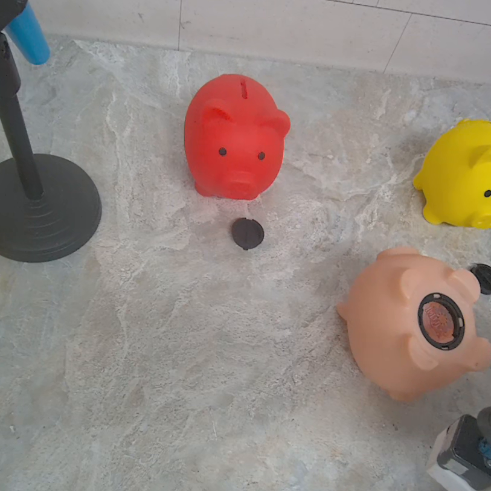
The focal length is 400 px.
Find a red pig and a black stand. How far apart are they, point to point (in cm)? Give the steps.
Red pig: at (235, 121), depth ≈ 36.9 cm
Black stand: at (34, 198), depth ≈ 36.7 cm
Difference across the image ≈ 19.4 cm
Depth difference = 36.9 - 36.7 = 0.2 cm
Total distance = sqrt(difference across the image^2 + depth difference^2) = sqrt(19.4^2 + 0.2^2) = 19.4 cm
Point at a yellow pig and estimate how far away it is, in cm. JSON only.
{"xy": [477, 173], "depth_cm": 42.8}
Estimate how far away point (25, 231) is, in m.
0.358
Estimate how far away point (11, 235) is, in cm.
35.5
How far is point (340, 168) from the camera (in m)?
0.495
